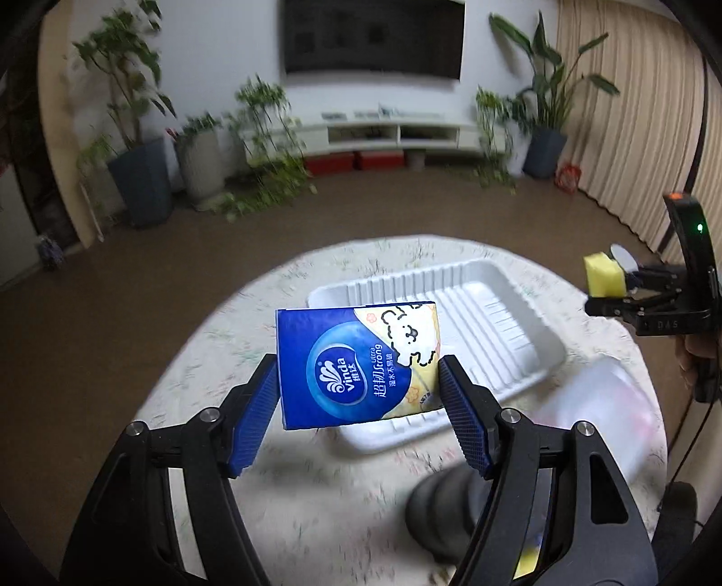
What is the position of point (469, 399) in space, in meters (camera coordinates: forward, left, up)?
(0.082, -0.036, -0.037)

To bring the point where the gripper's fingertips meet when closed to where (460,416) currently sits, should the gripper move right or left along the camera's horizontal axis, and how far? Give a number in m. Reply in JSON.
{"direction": "right", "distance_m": 0.035}

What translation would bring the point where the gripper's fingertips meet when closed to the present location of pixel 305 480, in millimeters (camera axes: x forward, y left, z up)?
(67, 46, -133)

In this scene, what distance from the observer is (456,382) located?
3.66 inches

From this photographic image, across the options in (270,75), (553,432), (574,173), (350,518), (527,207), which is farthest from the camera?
(574,173)

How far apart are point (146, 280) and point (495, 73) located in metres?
2.935

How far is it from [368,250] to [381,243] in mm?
30

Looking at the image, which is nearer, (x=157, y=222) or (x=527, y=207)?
(x=157, y=222)

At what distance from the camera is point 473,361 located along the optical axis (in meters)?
0.290

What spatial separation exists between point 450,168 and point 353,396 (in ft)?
7.540

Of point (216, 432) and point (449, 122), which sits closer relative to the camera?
point (216, 432)

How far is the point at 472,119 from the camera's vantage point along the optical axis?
195.3cm

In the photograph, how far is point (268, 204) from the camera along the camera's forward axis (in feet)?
4.975

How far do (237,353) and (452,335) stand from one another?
0.253 metres

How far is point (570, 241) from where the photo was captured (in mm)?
1383

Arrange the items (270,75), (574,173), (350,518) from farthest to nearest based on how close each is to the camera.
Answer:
(574,173) → (270,75) → (350,518)

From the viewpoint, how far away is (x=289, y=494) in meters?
0.187

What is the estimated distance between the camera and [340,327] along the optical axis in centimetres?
11.4

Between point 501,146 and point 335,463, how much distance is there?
244.2cm

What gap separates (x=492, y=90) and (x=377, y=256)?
2.443 metres

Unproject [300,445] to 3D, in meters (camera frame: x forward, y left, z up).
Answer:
(0.223, 0.053, -0.144)

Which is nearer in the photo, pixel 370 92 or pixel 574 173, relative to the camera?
pixel 370 92

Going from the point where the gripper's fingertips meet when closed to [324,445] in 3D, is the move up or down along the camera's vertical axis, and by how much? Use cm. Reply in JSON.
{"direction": "down", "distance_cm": 10.8}

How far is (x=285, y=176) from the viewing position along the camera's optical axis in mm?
1511

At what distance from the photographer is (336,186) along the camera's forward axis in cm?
169.1

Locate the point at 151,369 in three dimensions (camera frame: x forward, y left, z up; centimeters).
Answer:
(75.9, 73.4, -28.9)

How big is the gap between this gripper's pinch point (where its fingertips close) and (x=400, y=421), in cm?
14.8
